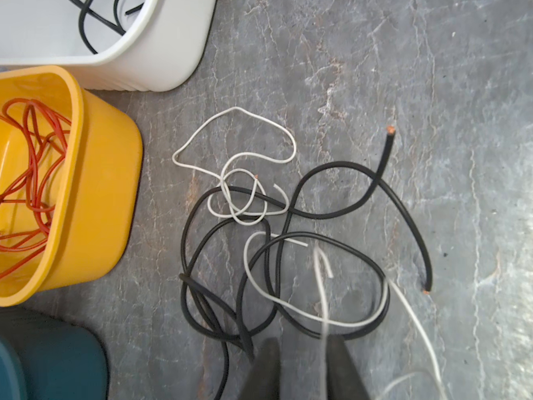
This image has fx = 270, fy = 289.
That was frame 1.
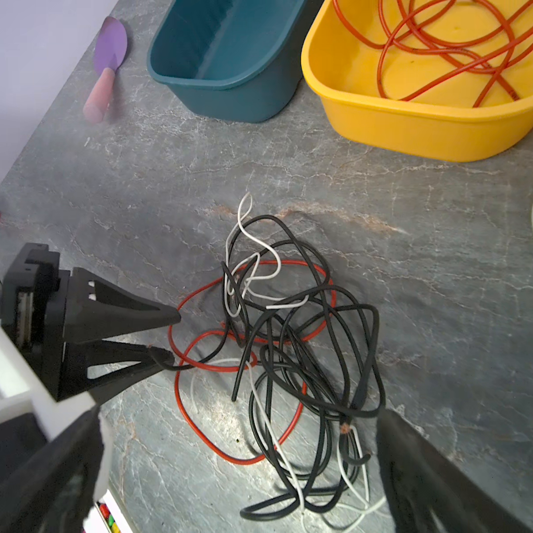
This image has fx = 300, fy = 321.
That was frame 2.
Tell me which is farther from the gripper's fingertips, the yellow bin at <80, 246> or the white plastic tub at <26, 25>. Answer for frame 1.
white plastic tub
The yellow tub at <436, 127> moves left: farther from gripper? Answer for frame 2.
no
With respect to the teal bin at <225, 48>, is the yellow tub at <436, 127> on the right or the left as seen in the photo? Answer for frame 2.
right
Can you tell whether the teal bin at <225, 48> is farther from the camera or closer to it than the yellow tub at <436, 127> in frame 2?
farther
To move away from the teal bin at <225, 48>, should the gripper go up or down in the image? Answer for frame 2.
down
